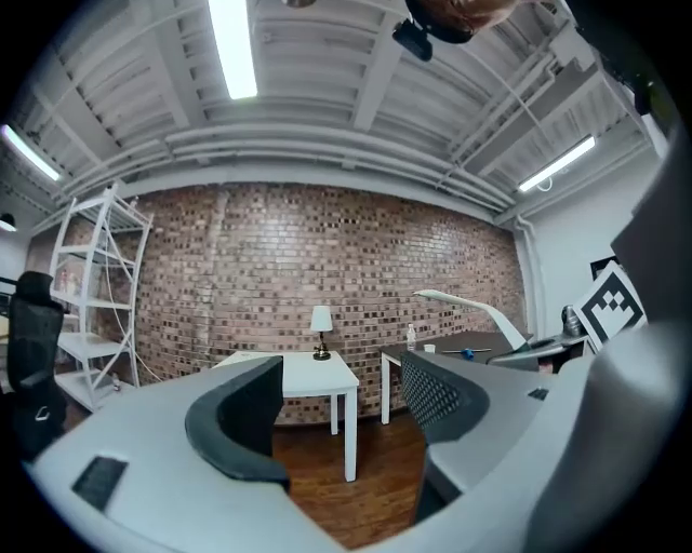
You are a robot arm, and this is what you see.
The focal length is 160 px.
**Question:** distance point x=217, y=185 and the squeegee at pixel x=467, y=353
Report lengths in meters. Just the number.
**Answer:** 2.63

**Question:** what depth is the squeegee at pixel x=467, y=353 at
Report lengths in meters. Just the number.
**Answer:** 0.85

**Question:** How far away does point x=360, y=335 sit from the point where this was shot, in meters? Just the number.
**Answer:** 1.38

